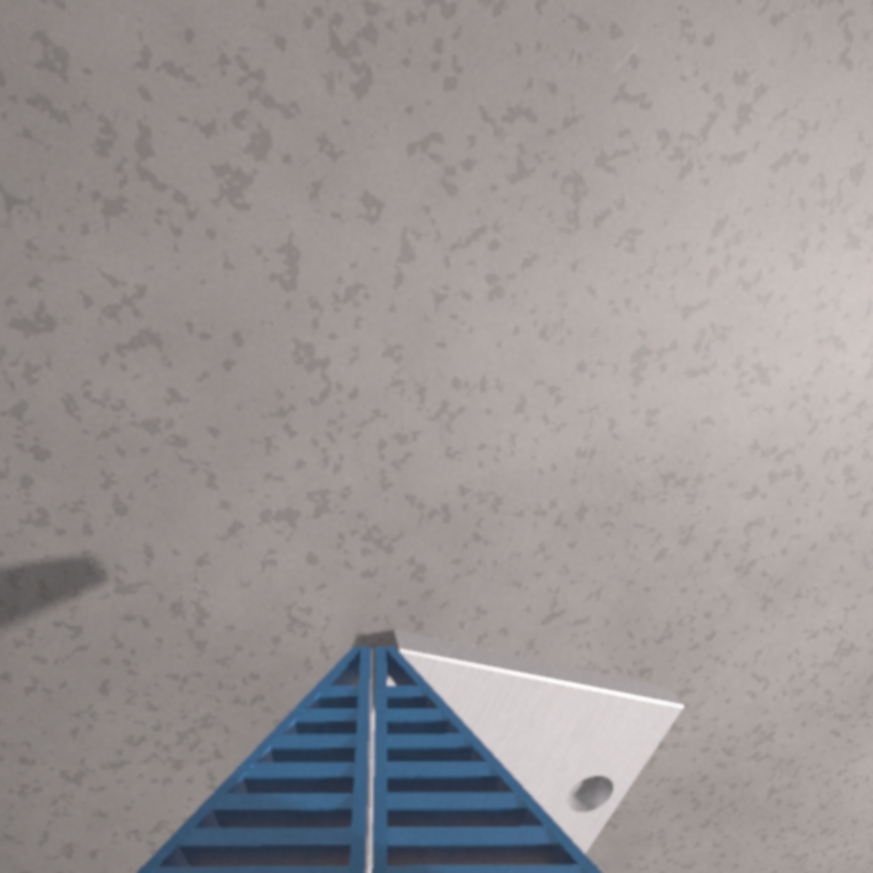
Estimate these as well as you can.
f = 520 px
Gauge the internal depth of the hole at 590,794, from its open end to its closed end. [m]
0.007 m
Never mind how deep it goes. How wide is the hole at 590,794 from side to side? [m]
0.020 m
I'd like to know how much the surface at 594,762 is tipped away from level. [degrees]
0 degrees
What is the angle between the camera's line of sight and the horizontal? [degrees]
66 degrees
